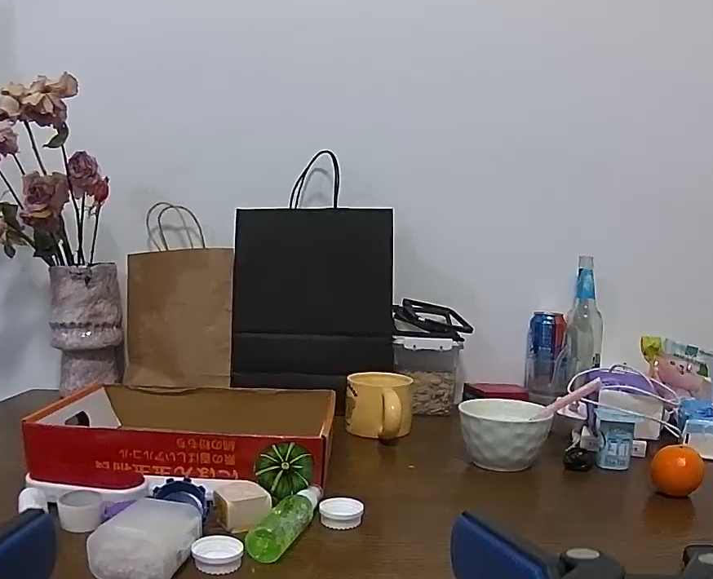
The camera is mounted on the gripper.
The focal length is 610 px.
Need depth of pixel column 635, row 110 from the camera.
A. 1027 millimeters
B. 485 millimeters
A
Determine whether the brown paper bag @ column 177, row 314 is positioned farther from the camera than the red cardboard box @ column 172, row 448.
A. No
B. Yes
B
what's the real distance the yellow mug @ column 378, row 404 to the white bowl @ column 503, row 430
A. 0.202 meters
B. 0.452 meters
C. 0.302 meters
A
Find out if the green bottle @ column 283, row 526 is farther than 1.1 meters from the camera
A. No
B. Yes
A
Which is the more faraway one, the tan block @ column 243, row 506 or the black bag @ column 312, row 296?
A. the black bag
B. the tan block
A
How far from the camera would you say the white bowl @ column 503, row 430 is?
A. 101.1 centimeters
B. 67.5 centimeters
B
